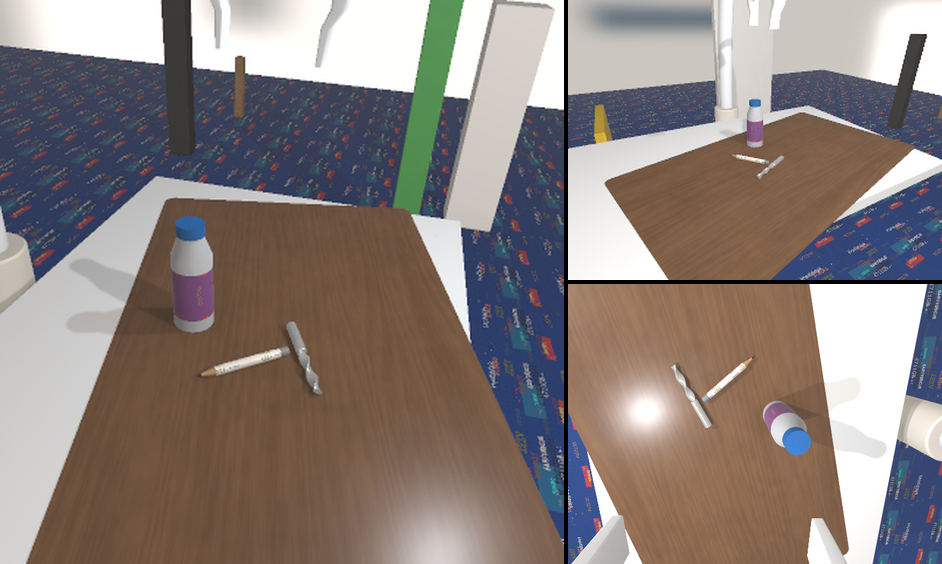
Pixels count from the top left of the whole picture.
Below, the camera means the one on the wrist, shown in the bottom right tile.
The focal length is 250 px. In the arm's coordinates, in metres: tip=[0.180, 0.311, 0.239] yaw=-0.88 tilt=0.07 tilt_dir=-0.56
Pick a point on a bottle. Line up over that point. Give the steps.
Bottle: pixel (786, 427)
Going straight down, the gripper lands at: (723, 395)
Error right in the picture: about 0.075 m
Error up in the picture: about -0.019 m
Picture right, in the arm's axes = (cos(yaw), sin(yaw)) = (cos(-0.88), sin(-0.88)) = (0.637, -0.771)
Picture up, in the arm's axes = (-sin(yaw), cos(yaw)) = (0.771, 0.637)
Move = error right * picture right + error up * picture up = 0.075 * (0.637, -0.771) + (-0.019) * (0.771, 0.637) = (0.033, -0.070) m
New position = tip + move = (0.180, 0.311) + (0.033, -0.070) = (0.213, 0.241) m
Distance to move = sqrt(0.033^2 + (-0.070)^2) = 0.077 m
Lined up already (within 0.02 m)? 0.077 >= 0.02, so no
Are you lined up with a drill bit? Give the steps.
Drill bit: pixel (692, 398)
Going straight down, the gripper lands at: (723, 395)
Error right in the picture: about -0.049 m
Error up in the picture: about -0.002 m
Picture right, in the arm's axes = (cos(yaw), sin(yaw)) = (cos(-0.88), sin(-0.88)) = (0.637, -0.771)
Picture up, in the arm's axes = (-sin(yaw), cos(yaw)) = (0.771, 0.637)
Move = error right * picture right + error up * picture up = -0.049 * (0.637, -0.771) + (-0.002) * (0.771, 0.637) = (-0.033, 0.037) m
New position = tip + move = (0.180, 0.311) + (-0.033, 0.037) = (0.147, 0.348) m
Distance to move = sqrt((-0.033)^2 + 0.037^2) = 0.050 m
Lined up (within 0.02 m)? 0.050 >= 0.02, so no
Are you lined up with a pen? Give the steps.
Pen: pixel (726, 380)
Going straight down, the gripper lands at: (723, 395)
Error right in the picture: about 0.004 m
Error up in the picture: about 0.025 m
Picture right, in the arm's axes = (cos(yaw), sin(yaw)) = (cos(-0.88), sin(-0.88)) = (0.637, -0.771)
Picture up, in the arm's axes = (-sin(yaw), cos(yaw)) = (0.771, 0.637)
Move = error right * picture right + error up * picture up = 0.004 * (0.637, -0.771) + 0.025 * (0.771, 0.637) = (0.022, 0.013) m
New position = tip + move = (0.180, 0.311) + (0.022, 0.013) = (0.202, 0.324) m
Distance to move = sqrt(0.022^2 + 0.013^2) = 0.026 m
Lined up (within 0.02 m)? 0.026 >= 0.02, so no
